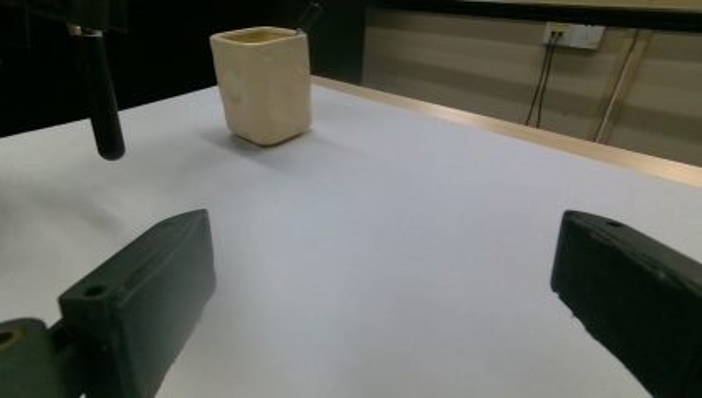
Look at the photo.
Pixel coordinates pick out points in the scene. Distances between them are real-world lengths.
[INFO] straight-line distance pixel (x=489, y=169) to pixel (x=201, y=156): 29.4 centimetres.
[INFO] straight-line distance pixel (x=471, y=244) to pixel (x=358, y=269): 8.4 centimetres.
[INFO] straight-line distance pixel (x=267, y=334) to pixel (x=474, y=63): 148.6 centimetres.
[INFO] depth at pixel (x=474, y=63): 143.8 centimetres.
